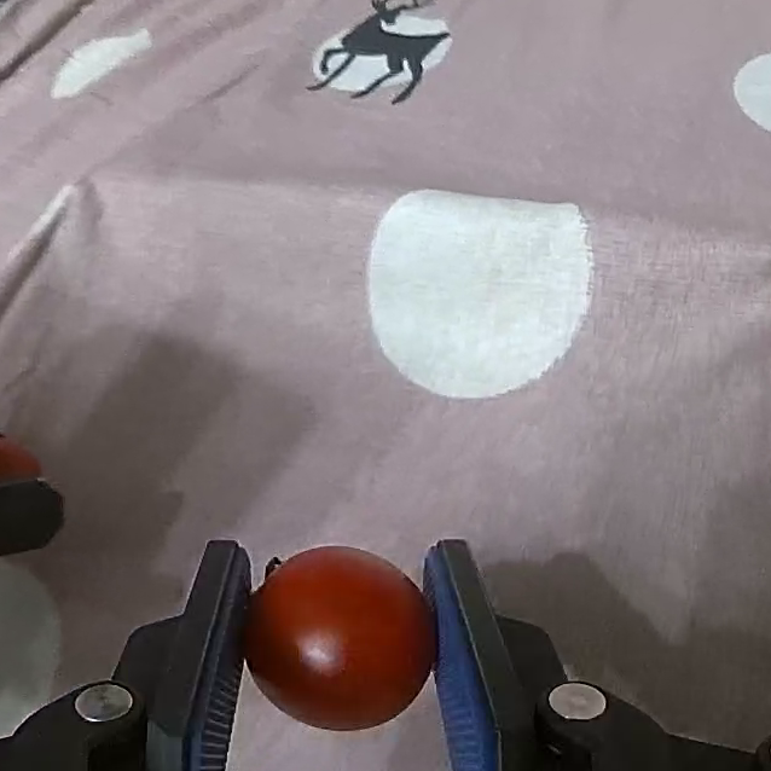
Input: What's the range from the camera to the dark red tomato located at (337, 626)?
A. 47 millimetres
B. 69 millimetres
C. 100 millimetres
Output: C
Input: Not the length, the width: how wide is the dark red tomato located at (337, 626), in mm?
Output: 28 millimetres
